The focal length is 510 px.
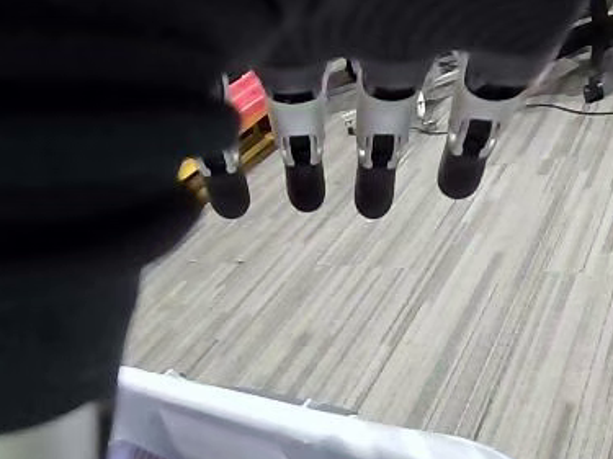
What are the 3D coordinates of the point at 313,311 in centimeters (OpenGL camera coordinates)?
(1.6, -19.3, -119.1)

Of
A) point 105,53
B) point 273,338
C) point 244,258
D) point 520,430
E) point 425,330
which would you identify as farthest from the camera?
point 244,258

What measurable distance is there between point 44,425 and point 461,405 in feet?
2.788

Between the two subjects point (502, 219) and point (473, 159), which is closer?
point (473, 159)

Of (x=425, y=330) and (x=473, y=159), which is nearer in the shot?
(x=473, y=159)

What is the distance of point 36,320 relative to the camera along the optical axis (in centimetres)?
6.5

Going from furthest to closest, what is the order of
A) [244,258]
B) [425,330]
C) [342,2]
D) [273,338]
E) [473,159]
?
[244,258]
[273,338]
[425,330]
[473,159]
[342,2]

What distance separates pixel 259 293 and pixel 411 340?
485mm

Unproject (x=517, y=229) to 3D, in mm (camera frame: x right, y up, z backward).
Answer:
(477, -2, -1167)

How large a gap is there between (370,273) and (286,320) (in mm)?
231

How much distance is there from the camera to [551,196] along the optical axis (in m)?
1.222

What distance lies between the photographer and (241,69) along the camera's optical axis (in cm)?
7.7

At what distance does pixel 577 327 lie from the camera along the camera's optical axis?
2.887 feet

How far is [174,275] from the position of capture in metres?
1.642

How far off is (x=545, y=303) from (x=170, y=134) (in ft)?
3.309

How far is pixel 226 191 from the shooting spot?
0.501 ft

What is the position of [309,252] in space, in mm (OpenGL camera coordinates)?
(10, -66, -1432)

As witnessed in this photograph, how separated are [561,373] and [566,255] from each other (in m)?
0.307

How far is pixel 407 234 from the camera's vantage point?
1.320m

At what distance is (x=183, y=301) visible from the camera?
57.69 inches

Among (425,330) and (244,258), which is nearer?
(425,330)

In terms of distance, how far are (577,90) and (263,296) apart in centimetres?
117.7

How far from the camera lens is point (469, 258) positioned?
1.140m
